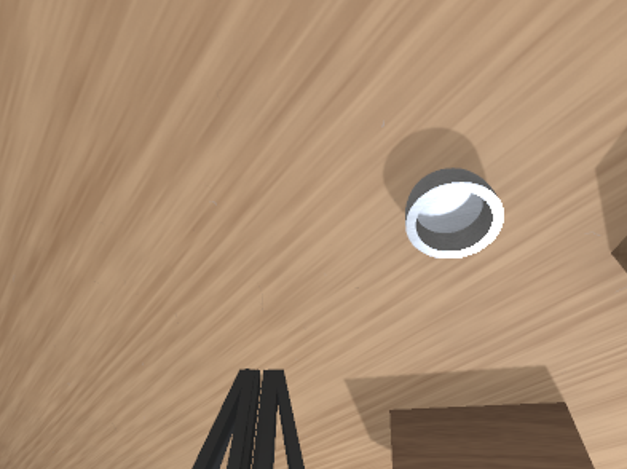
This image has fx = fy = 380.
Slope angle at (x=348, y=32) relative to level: 0 degrees
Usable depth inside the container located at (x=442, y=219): 0.011 m
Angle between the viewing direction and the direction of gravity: 37 degrees
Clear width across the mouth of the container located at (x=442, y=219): 0.027 m
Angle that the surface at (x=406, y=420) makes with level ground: 90 degrees
